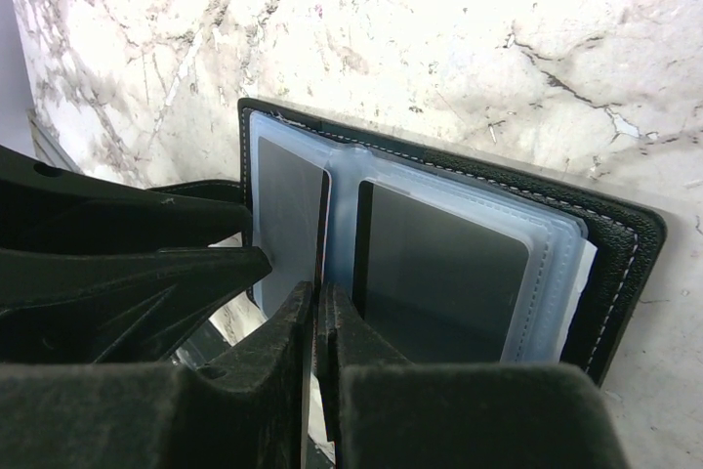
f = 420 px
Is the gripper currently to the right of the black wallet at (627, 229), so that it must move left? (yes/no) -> no
